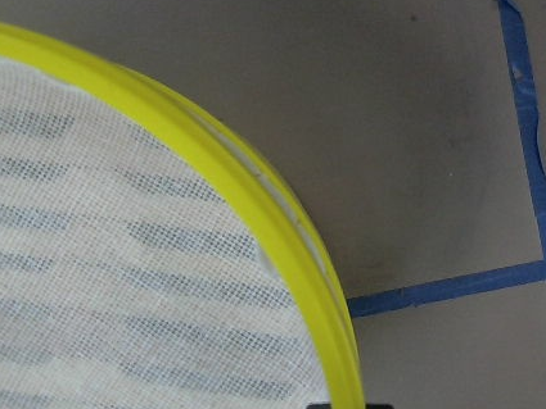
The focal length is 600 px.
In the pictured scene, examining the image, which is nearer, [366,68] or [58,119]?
[58,119]

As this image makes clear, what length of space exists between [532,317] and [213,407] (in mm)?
171

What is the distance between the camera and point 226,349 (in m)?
0.185

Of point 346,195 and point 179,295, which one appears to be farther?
point 346,195

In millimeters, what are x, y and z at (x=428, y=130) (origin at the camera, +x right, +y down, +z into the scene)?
(72, -34, 274)

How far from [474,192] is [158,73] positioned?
0.157 m

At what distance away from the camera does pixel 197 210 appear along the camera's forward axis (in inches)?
6.94

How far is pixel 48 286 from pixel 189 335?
0.046 meters

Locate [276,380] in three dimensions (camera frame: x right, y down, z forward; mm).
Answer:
(1, 55, 183)

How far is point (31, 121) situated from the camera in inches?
6.85

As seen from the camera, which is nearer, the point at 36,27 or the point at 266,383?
the point at 266,383

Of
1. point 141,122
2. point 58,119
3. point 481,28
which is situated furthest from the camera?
point 481,28

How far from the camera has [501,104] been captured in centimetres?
27.1

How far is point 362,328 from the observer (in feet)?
0.939

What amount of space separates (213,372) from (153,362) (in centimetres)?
1.9

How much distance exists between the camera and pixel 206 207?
0.175 m

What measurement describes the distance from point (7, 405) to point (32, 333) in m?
0.027

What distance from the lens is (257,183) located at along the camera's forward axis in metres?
0.151

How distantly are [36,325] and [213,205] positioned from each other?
0.228ft

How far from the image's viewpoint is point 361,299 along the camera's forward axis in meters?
0.285

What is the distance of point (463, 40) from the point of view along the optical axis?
0.883 ft

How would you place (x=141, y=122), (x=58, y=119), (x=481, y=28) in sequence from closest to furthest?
(x=141, y=122)
(x=58, y=119)
(x=481, y=28)

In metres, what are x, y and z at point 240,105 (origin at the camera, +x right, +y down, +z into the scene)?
(-0.015, -0.046, 0.279)
